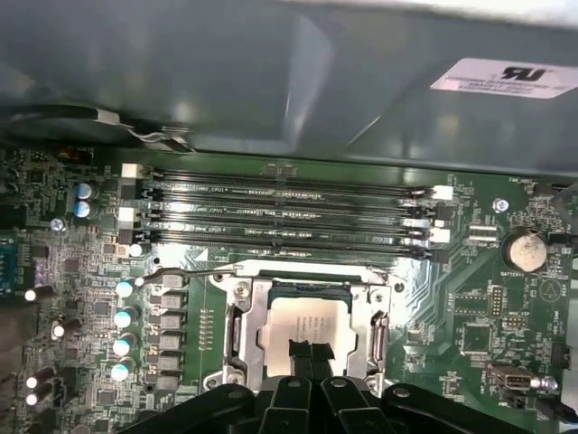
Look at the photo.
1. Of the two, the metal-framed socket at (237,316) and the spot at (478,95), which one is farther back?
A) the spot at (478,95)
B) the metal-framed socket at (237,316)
B)
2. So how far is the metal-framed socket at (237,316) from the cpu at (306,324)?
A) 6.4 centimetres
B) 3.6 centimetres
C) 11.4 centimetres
B)
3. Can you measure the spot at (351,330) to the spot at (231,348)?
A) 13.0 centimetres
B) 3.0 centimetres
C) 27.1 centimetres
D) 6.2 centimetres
D)
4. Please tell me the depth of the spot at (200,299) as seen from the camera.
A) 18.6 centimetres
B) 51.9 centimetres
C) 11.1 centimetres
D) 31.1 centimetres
A)
